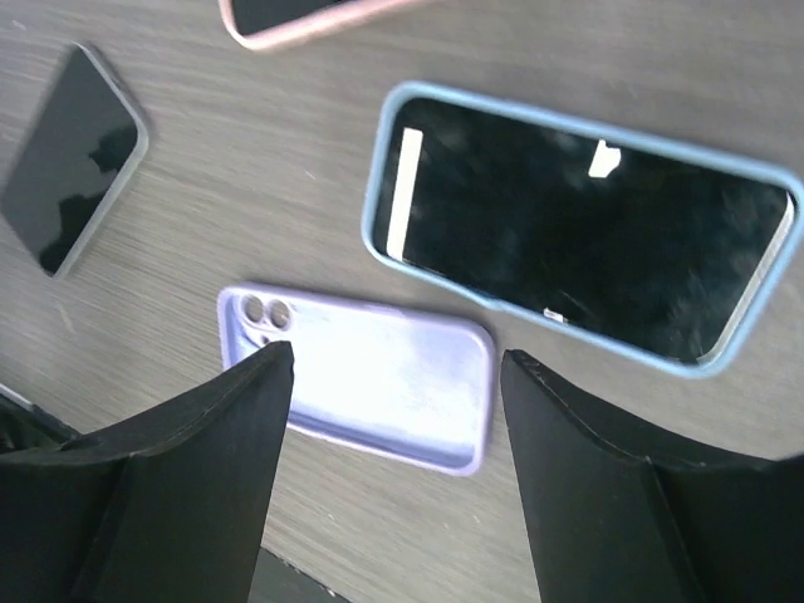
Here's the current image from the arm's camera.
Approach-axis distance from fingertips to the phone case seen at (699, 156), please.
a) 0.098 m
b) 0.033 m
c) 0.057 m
c)
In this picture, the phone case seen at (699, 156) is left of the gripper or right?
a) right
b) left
a)
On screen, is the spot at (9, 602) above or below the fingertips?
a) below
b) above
a)
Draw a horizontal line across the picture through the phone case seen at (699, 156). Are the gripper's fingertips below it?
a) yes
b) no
a)
